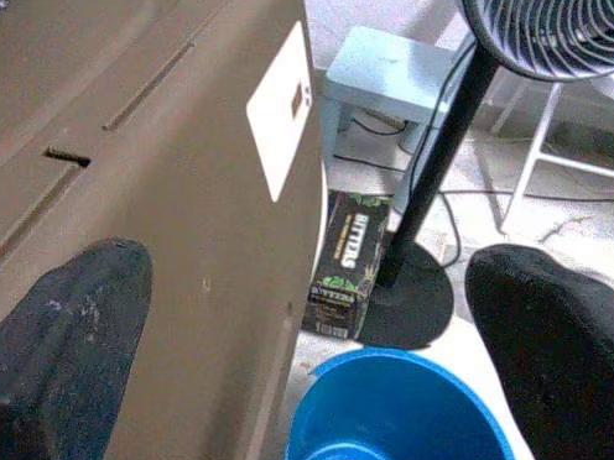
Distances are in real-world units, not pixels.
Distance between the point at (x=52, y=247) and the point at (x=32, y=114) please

Roughly 7.9 cm.

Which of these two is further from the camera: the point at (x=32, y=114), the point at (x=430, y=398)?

The farther one is the point at (x=430, y=398).

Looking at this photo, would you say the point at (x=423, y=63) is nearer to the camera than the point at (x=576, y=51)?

no

